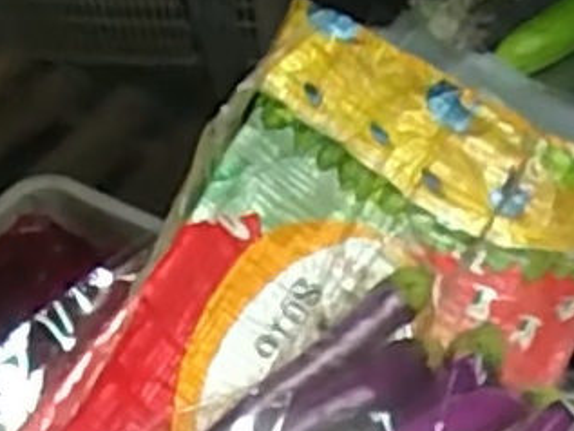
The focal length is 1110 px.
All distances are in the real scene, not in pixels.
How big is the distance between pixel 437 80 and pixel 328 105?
0.212ft

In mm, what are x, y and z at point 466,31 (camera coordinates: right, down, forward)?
(128, -131, 784)

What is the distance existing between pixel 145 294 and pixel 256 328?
0.066m

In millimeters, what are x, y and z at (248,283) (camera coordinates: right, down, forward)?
(-19, 36, 585)

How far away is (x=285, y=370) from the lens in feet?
1.829

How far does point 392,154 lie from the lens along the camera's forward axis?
23.85 inches

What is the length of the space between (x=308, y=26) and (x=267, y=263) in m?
0.130

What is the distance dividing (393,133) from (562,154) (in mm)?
97

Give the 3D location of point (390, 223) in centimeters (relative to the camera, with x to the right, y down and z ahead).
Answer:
(5.6, 0.4, 59.6)

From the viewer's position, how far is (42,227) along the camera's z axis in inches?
46.98

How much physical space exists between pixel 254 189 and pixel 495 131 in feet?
0.463

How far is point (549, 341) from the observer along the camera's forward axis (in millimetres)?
567

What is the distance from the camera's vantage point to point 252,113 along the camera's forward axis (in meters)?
0.586

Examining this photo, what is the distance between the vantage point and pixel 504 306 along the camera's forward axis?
0.583 m

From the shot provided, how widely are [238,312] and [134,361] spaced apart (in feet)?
0.205

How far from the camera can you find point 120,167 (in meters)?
1.711

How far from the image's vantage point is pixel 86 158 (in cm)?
170.6

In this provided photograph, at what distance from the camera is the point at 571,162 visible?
62.0cm
